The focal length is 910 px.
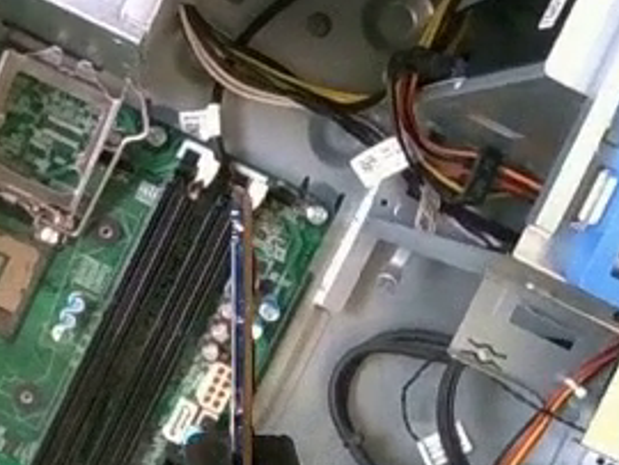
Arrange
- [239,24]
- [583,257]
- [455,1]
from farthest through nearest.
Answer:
[239,24] > [455,1] > [583,257]

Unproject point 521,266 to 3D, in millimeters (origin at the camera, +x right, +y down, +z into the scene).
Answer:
(53, 9, 242)

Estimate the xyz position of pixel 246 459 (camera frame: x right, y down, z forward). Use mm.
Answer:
(-11, 40, 162)

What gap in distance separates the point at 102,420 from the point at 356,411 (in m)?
0.111

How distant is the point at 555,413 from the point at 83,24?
22.4cm

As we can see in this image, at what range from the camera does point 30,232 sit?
1.149 feet

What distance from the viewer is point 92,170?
34.9cm

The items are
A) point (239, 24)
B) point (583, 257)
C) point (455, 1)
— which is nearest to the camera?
point (583, 257)

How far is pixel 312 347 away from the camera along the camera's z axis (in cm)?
39.1

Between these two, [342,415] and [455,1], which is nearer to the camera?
[455,1]

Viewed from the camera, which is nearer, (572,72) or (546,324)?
(572,72)

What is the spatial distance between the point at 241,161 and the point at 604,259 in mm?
171

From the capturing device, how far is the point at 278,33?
37.1 cm

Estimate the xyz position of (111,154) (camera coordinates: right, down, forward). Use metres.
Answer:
(-0.077, -0.030, 0.347)

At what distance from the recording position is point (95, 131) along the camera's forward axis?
0.333 meters

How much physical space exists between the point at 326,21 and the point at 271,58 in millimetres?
29

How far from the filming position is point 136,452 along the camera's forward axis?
0.365m

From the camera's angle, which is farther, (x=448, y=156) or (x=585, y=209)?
(x=448, y=156)

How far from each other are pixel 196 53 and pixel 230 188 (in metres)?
0.054

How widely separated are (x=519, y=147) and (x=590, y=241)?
0.111 meters

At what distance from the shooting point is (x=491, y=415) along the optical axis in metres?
0.406

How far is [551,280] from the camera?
0.246m

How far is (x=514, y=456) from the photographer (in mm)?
345
